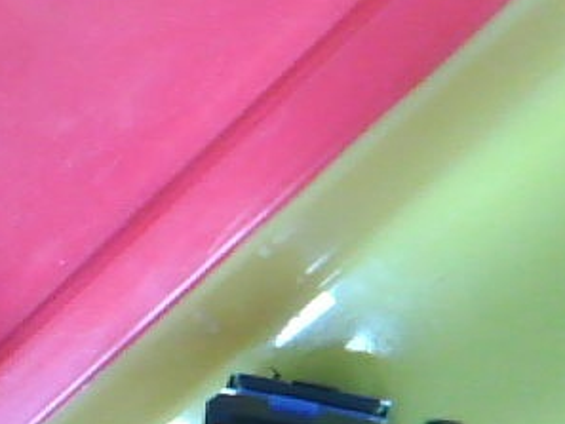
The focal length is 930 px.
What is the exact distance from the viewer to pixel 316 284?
187 millimetres

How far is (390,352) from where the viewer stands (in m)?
0.185

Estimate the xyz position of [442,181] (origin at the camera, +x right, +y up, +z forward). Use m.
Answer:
(0.030, 0.006, 0.185)

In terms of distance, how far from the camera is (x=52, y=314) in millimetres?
168

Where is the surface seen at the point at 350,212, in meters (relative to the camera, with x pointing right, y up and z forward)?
(0.012, 0.000, 0.176)

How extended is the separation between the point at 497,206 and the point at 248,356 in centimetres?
5.6

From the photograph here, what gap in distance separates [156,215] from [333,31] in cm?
5.1

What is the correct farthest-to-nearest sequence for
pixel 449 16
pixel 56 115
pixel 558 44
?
pixel 56 115, pixel 558 44, pixel 449 16

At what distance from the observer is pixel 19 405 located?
16.5cm

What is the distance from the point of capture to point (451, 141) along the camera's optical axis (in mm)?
180

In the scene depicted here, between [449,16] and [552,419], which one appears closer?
[449,16]

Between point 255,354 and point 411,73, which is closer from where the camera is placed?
point 411,73

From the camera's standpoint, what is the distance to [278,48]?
0.192 m

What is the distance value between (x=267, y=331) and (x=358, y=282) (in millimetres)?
20

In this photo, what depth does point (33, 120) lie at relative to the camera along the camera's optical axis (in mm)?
200

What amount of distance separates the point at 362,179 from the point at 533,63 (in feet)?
0.126

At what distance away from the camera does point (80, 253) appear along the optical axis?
19.6 centimetres

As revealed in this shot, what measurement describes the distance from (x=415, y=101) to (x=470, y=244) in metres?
0.037

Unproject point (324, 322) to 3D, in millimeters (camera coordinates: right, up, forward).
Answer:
(8, -22, 187)

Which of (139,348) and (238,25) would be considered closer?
(139,348)

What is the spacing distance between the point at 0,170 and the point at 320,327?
7.7 cm

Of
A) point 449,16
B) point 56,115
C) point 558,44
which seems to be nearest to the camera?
point 449,16

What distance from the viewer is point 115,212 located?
19.5cm
